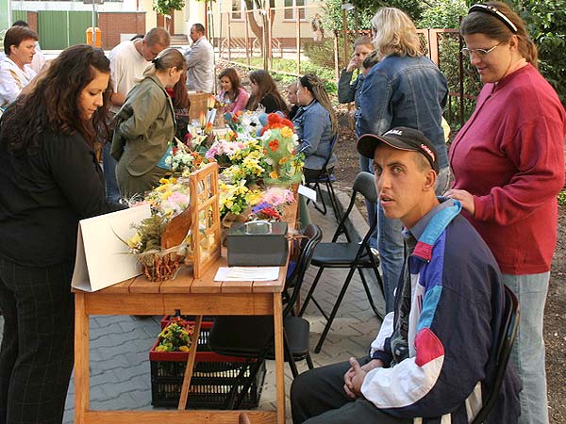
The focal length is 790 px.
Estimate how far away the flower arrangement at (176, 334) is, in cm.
432.4
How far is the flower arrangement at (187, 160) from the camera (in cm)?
526.2
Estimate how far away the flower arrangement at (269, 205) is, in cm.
437.9
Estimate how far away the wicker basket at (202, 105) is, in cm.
978.9
